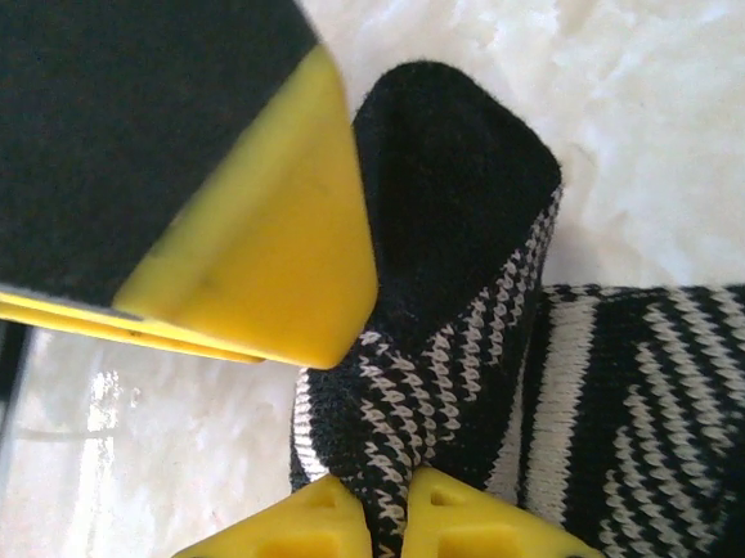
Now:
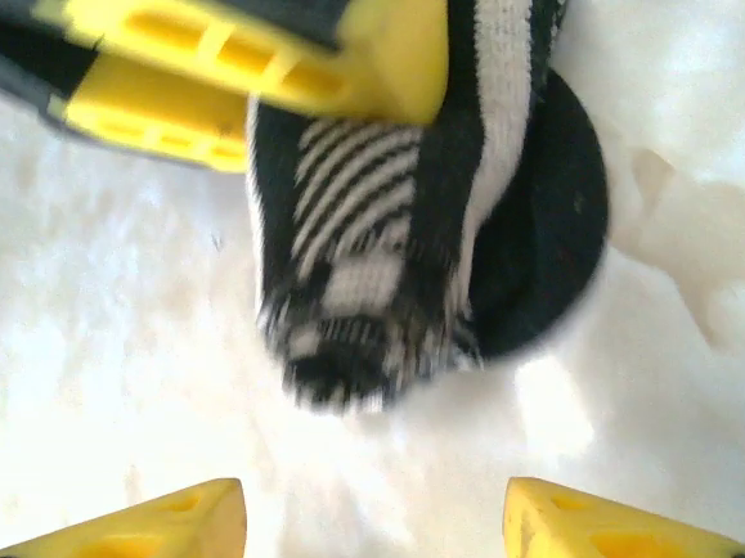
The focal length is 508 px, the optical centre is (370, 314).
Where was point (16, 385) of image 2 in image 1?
[102, 544]
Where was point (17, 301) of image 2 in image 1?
[123, 442]
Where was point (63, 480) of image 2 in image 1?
out of view
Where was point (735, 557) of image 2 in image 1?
on the gripper
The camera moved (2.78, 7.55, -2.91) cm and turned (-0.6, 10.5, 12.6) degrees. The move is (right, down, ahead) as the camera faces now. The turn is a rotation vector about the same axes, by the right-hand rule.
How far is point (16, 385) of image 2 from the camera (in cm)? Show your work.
Same point in image 1: (102, 544)
Lens distortion: small
With the camera's turn undone = (102, 544) rotated by (0.6, -10.5, -12.6) degrees = (38, 633)
Disparity in y = 633 - 385 = 248 px
Pixels from centre = 633 - 314 = 319 px
Depth = (focal length * move down - pixels from centre * move ahead) / disparity = (508 * 7.55 - 319 * (-2.91)) / 248 = (3835.4 - (-928.29)) / 248 = 4763.69 / 248 = 19.2 cm
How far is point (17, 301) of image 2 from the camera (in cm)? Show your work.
Same point in image 1: (123, 442)
Lens distortion: small
With the camera's turn undone = (123, 442) rotated by (0.6, -10.5, -12.6) degrees = (36, 517)
Disparity in y = 517 - 301 = 216 px
Pixels from centre = 517 - 314 = 203 px
Depth = (focal length * move down - pixels from centre * move ahead) / disparity = (508 * 7.55 - 203 * (-2.91)) / 216 = (3835.4 - (-590.73)) / 216 = 4426.13 / 216 = 20.5 cm
